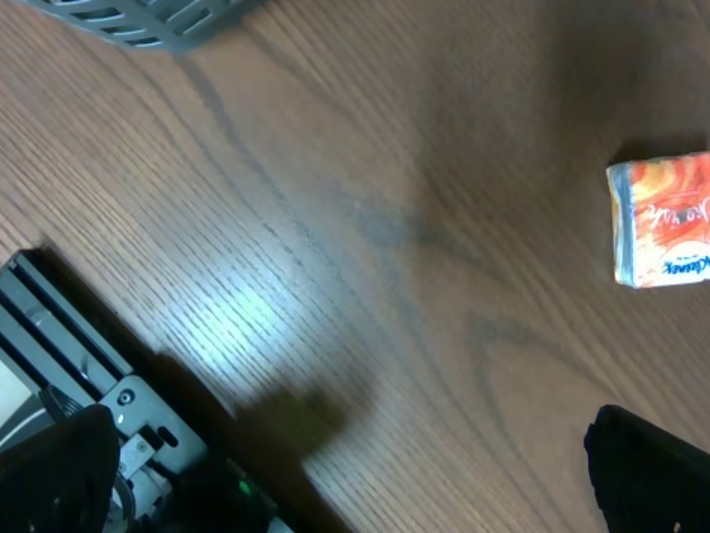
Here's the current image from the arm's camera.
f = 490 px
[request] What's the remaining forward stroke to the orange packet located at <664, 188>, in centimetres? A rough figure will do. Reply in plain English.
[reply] Moving straight along its axis, the tool tip reaches the level of the orange packet located at <664, 188> after 19 cm.
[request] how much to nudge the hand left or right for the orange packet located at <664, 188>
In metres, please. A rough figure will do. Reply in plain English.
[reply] Lining my fingers up with the orange packet located at <664, 188> takes a sideways move of 0.18 m right.
